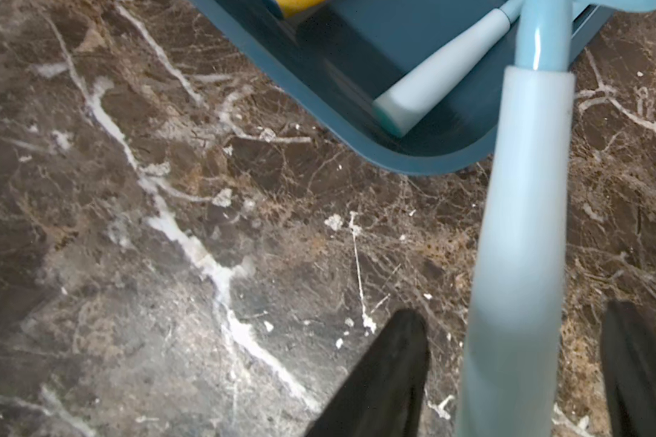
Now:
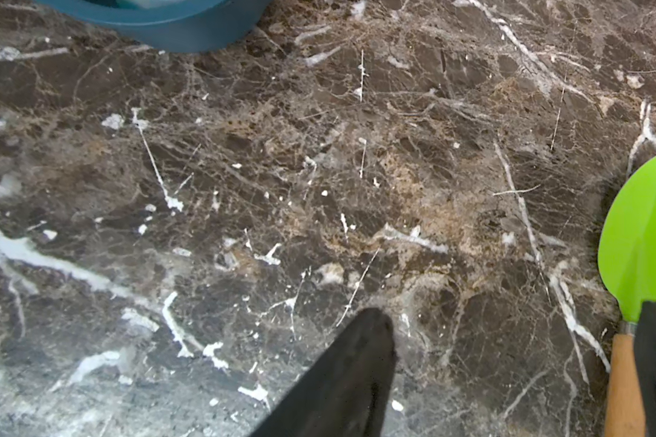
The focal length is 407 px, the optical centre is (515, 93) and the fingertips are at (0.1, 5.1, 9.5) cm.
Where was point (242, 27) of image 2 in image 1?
[467, 164]
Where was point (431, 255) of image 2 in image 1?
out of view
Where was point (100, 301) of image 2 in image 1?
[294, 409]
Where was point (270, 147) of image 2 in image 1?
[460, 283]
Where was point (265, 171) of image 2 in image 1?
[451, 310]
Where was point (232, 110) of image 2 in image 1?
[432, 233]
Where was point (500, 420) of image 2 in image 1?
out of view
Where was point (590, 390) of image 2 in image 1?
out of view
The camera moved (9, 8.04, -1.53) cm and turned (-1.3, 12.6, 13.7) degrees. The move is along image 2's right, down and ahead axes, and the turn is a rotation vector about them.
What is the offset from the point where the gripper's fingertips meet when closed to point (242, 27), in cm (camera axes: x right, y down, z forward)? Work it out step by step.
In image 1: (467, 164)
Lens distortion: small
With the camera's turn undone = (467, 164) rotated by (1.3, -12.6, -13.7) degrees = (392, 178)
Disparity in y = 178 − 27 = 151 px
Pixels from centre = 178 − 93 = 85 px
Depth = (focal length × move down − pixels from centre × move ahead) / disparity = (407 × 8.04 − 85 × (-1.53)) / 151 = (3272.28 − (-130.05)) / 151 = 3402.33 / 151 = 22.5 cm
Right of the camera ≈ -15.1 cm
Down from the camera ≈ -3.4 cm
Offset = (right, down, depth) − fingertips = (-15.1, -3.4, 22.5) − (0.1, 5.1, 9.5) = (-15.2, -8.5, 13.0) cm
Between the fingers? no
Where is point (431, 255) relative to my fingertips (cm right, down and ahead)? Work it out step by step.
In image 1: out of view, so can't triangulate
Depth by eye ≈ 25.7 cm
Right of the camera ≈ -5.3 cm
Down from the camera ≈ 9.6 cm
Offset = (right, down, depth) − fingertips = (-5.3, 9.6, 25.7) − (0.1, 5.1, 9.5) = (-5.4, 4.5, 16.2) cm
Between the fingers? no
